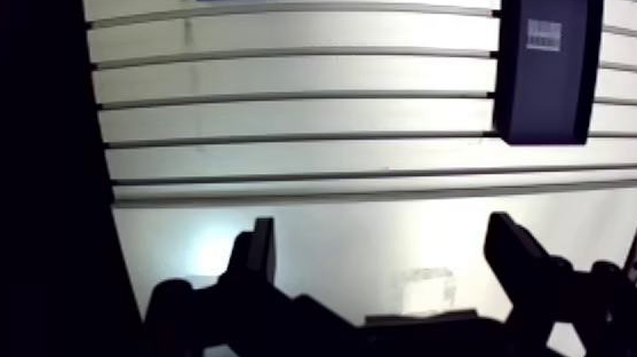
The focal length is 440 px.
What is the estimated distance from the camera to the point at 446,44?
1.541ft

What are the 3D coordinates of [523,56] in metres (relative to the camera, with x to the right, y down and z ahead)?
(0.246, -0.145, 0.472)

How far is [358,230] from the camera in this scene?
551 millimetres

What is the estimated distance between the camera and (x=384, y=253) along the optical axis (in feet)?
1.87

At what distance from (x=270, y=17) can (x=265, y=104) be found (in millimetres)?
99

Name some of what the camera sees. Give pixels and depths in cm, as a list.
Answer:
- black tray (549,69): 48.0 cm
- table (337,116): 49.9 cm
- white label (543,32): 46.0 cm

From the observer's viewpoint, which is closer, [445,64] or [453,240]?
[445,64]

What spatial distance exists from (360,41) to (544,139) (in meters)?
0.27

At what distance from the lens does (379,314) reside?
2.010 feet

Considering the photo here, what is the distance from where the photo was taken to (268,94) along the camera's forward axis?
0.49 m

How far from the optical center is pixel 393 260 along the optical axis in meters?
0.57

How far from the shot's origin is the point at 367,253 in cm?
56.7

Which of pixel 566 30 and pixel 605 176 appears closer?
pixel 566 30

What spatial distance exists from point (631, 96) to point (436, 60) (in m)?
0.32

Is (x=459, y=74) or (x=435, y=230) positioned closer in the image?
(x=459, y=74)

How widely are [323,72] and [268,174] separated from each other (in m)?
0.14

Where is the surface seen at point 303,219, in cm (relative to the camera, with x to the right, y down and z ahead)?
(-1.8, 5.0, 53.8)

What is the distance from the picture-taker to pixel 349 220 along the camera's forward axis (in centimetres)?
54.4
